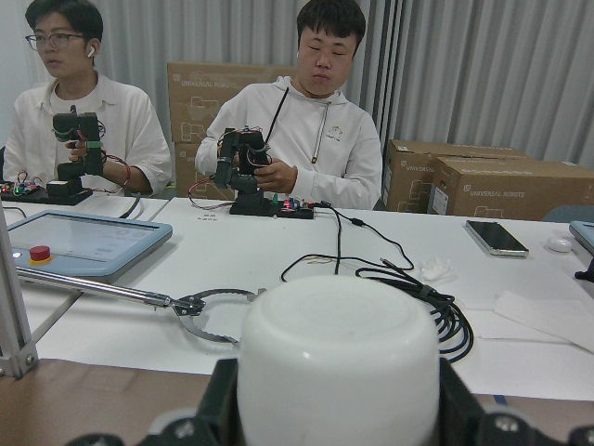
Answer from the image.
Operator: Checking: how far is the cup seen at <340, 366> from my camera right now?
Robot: 10 centimetres
